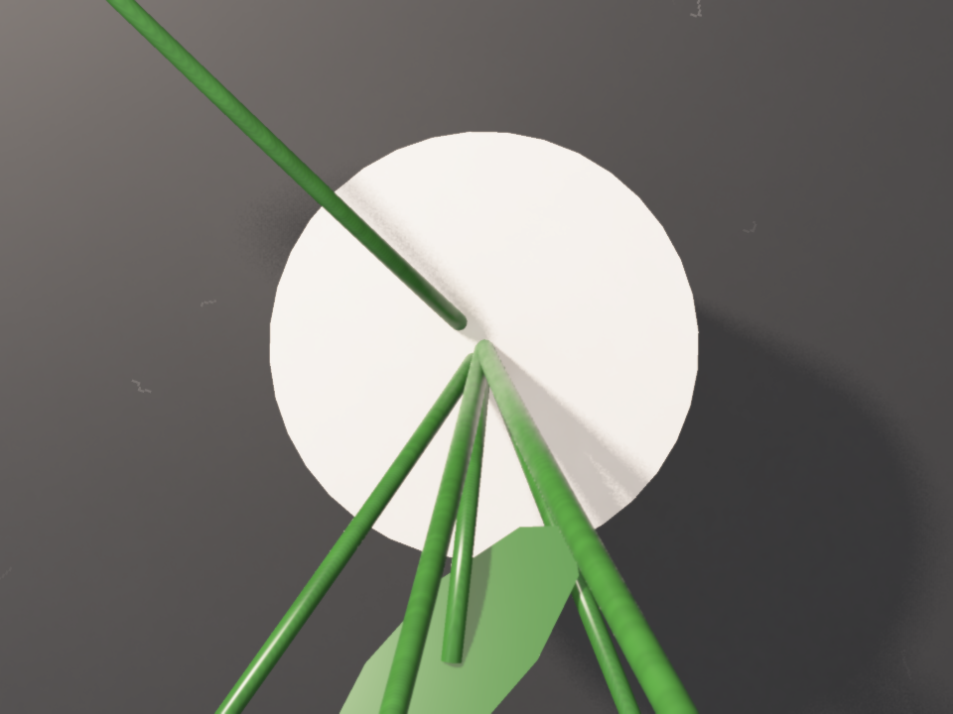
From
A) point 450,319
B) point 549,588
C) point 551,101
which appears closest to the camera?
point 549,588

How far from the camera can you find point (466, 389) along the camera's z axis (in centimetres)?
36.7

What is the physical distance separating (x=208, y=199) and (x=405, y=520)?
0.124 meters

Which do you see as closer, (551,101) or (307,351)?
(307,351)

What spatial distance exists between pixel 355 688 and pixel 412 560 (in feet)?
0.474

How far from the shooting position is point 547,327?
0.431m

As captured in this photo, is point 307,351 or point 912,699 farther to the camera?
point 912,699

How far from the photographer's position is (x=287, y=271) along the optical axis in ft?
1.413

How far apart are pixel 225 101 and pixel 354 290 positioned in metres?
0.063

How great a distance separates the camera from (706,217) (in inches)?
20.25

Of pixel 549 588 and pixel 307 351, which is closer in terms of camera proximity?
pixel 549 588

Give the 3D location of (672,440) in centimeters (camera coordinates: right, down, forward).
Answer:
(4.3, 1.8, 43.2)

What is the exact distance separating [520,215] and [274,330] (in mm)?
59

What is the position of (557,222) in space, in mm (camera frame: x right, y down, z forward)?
(18, -29, 430)

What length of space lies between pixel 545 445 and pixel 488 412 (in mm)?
149

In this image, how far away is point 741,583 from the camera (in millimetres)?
517

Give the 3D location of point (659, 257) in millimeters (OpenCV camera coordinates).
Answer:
(40, -22, 431)

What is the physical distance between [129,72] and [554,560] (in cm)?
20.4

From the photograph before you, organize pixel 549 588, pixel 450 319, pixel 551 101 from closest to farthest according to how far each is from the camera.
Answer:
pixel 549 588 → pixel 450 319 → pixel 551 101

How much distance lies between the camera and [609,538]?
0.517 meters

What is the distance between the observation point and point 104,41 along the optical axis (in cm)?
51.3

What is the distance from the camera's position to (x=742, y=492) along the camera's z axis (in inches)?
20.33

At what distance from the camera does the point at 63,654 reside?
0.518 m
